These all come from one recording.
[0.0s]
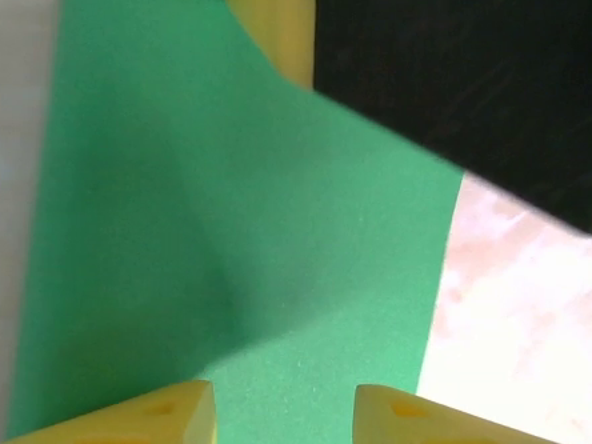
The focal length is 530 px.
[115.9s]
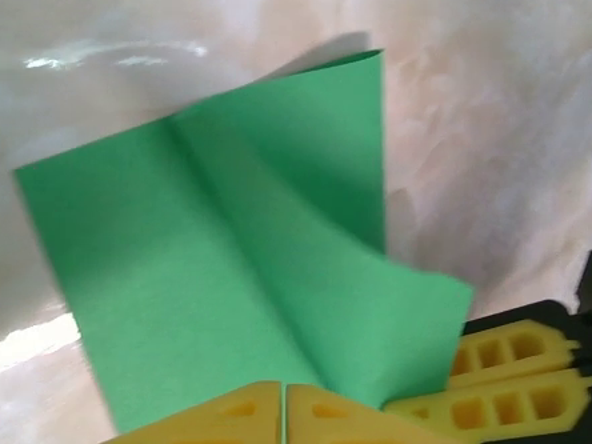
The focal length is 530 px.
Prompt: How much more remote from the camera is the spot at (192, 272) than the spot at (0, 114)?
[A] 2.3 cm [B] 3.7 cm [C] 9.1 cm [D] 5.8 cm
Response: [B] 3.7 cm

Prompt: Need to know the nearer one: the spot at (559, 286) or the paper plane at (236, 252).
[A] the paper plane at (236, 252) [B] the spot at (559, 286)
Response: [A] the paper plane at (236, 252)

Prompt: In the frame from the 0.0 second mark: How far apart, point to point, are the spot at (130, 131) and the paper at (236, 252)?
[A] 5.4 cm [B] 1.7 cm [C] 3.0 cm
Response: [C] 3.0 cm

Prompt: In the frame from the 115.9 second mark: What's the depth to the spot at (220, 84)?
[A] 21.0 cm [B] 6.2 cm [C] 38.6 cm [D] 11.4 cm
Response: [D] 11.4 cm

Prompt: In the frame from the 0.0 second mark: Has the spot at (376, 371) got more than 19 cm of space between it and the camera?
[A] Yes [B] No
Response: [B] No

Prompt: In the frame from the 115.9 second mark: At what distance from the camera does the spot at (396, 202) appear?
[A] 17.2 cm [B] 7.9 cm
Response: [A] 17.2 cm

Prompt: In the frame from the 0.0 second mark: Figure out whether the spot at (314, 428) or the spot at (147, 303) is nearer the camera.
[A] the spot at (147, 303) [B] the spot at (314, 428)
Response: [A] the spot at (147, 303)

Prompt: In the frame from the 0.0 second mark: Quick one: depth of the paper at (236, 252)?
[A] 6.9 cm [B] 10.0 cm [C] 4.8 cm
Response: [B] 10.0 cm

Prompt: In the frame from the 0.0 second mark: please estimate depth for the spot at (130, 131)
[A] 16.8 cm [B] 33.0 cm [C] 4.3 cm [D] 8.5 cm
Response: [D] 8.5 cm

